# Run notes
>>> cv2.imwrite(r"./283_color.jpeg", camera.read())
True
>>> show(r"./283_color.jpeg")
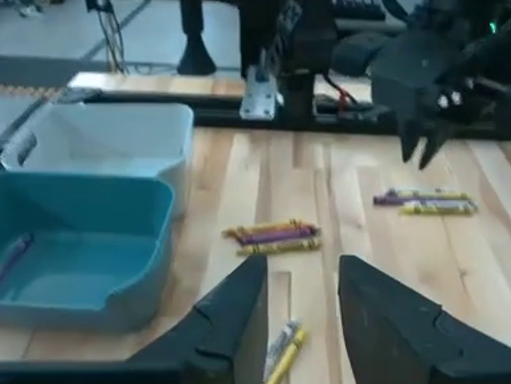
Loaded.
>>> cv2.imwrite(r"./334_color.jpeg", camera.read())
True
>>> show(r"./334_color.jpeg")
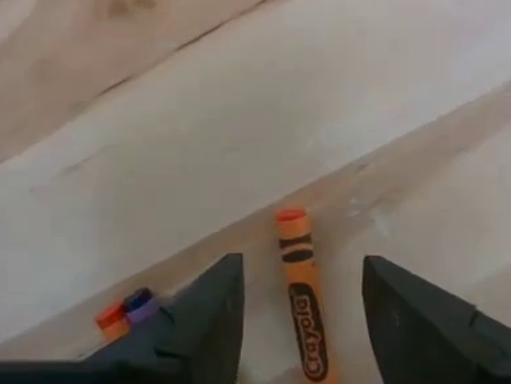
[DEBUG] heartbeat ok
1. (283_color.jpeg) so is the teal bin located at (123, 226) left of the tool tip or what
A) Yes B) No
A
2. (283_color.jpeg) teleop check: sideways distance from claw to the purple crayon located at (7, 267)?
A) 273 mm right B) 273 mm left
B
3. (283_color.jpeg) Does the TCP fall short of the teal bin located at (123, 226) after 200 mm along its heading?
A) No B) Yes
B
